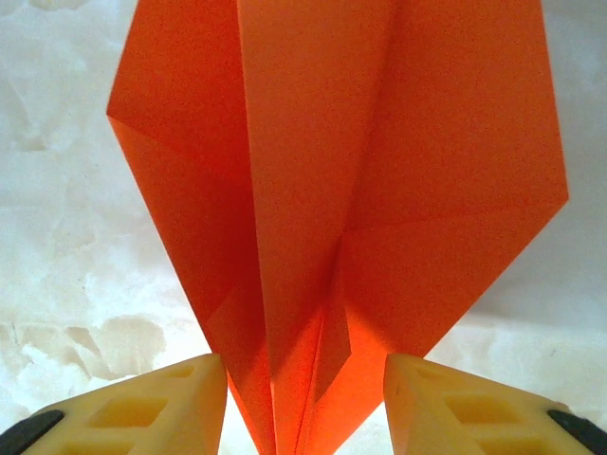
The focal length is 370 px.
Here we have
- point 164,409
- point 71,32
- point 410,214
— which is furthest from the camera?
point 71,32

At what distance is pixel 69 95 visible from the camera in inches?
4.71

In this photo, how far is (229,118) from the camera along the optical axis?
85 millimetres

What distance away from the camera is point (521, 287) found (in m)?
0.107

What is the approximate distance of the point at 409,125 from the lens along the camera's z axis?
0.294ft

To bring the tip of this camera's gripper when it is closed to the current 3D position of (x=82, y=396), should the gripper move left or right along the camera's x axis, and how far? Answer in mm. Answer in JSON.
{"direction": "left", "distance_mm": 42}

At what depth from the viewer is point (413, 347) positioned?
0.097 metres

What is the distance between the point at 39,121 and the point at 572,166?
16.3 centimetres

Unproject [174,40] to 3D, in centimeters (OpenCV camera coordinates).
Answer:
(-2.5, -3.8, 7.3)

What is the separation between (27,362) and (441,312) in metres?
0.154

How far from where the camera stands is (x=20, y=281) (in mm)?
137

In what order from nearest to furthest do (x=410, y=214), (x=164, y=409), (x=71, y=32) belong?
(x=164, y=409) < (x=410, y=214) < (x=71, y=32)

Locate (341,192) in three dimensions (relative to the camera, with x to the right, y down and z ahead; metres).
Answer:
(0.009, -0.009, 0.092)

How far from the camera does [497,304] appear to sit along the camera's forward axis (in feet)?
0.358

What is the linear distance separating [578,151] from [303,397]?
0.333ft

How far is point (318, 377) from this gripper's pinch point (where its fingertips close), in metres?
0.013

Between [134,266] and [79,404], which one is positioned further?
[134,266]

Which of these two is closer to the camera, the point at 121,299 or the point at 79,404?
the point at 79,404

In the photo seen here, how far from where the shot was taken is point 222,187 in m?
0.087

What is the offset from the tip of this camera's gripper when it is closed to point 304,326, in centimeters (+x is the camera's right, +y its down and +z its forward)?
(0.0, -1.0, 0.4)

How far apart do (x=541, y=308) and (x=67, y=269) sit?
0.156 meters

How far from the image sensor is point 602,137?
0.096 meters

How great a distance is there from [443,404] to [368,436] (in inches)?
2.76

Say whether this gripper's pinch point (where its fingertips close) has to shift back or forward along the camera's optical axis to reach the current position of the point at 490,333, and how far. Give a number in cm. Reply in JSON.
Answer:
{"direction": "forward", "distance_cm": 1.8}

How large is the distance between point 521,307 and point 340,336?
5.7 centimetres

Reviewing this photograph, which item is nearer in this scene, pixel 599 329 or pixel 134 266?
pixel 599 329

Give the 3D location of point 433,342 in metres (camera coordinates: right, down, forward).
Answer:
(0.033, 0.029, 0.095)
